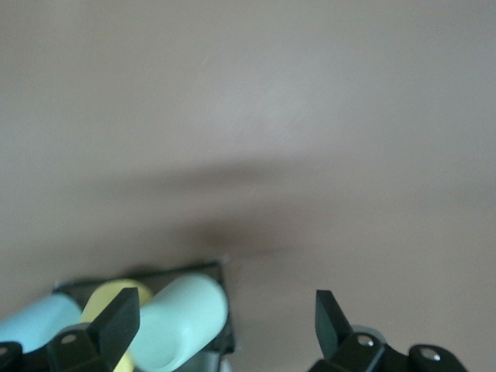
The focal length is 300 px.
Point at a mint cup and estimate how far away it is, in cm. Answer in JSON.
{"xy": [184, 315], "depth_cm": 26.8}
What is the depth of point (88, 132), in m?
0.373
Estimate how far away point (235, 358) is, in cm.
42.6
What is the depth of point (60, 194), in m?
0.385
